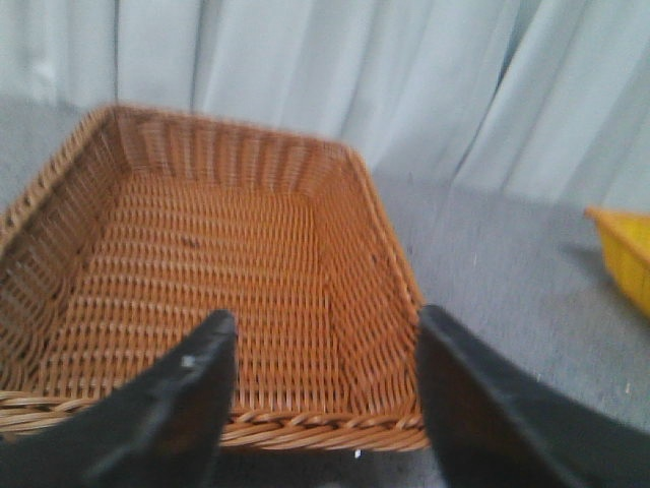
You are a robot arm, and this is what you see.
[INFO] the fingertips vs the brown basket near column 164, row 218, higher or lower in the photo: lower
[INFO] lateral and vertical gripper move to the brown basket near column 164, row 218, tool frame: 12.5 cm left, 6.4 cm down
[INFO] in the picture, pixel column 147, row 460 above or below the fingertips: below
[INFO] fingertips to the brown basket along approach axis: 28.1 cm
